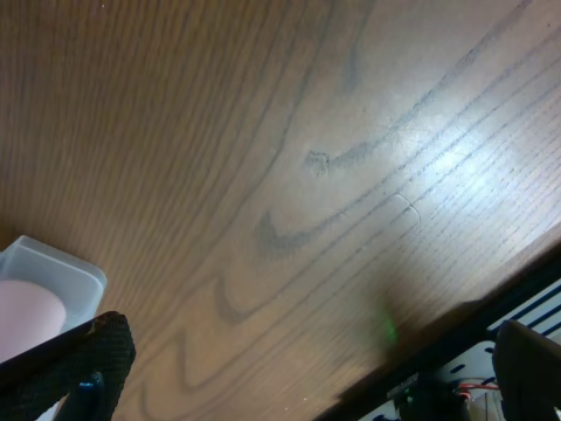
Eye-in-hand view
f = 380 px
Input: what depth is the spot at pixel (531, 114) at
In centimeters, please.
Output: about 20.9 centimeters
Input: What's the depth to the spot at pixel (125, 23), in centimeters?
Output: about 19.4 centimeters
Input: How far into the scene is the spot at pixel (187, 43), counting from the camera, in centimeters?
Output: about 19.8 centimeters
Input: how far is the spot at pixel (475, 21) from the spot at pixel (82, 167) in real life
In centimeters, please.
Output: about 24.2 centimeters
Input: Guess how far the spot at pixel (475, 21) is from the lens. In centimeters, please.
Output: about 18.2 centimeters
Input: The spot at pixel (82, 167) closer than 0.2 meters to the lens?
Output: no
